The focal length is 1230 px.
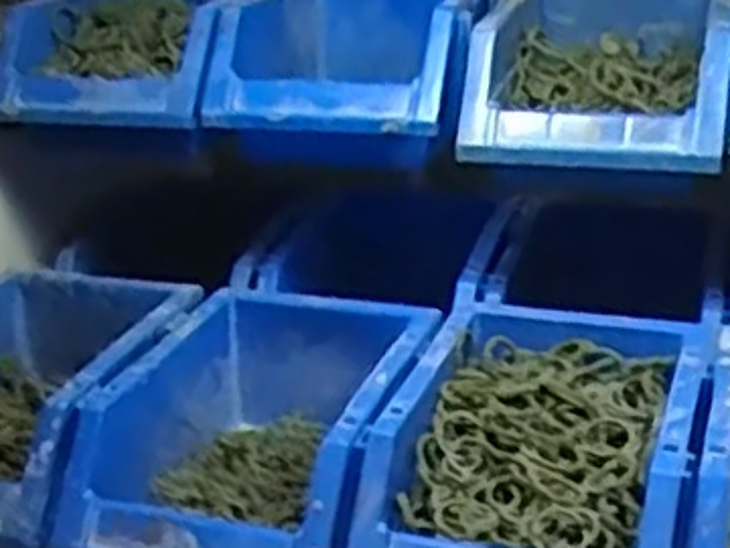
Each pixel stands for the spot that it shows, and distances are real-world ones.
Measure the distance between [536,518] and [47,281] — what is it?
0.317 meters

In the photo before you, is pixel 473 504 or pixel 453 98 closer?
pixel 473 504

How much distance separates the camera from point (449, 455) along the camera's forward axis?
20.53 inches

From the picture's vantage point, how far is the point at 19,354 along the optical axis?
67.4cm

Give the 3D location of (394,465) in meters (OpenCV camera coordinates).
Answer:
(0.012, 0.078, 0.496)

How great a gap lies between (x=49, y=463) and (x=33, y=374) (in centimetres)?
16.2

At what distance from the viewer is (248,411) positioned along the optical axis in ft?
2.117

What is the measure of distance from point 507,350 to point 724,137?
0.136 meters

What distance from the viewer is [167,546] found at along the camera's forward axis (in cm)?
49.4

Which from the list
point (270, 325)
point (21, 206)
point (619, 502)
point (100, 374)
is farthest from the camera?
point (21, 206)

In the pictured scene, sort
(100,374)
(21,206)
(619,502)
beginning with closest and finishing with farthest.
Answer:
(619,502) → (100,374) → (21,206)

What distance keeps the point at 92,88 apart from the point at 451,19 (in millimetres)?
192

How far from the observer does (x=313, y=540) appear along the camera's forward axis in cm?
47.7

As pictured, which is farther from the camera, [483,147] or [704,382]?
[483,147]

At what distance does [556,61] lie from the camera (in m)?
0.655

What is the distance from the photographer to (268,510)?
21.61 inches

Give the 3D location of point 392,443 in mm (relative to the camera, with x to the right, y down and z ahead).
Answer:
(11, 69, 498)

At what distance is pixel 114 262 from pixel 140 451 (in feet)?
0.940

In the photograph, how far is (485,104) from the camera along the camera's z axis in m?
0.609

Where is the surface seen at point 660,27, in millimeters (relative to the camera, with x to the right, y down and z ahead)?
(164, -137, 696)

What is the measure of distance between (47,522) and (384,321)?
210 mm

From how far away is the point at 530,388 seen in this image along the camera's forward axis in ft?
1.795

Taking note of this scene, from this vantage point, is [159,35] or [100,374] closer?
[100,374]
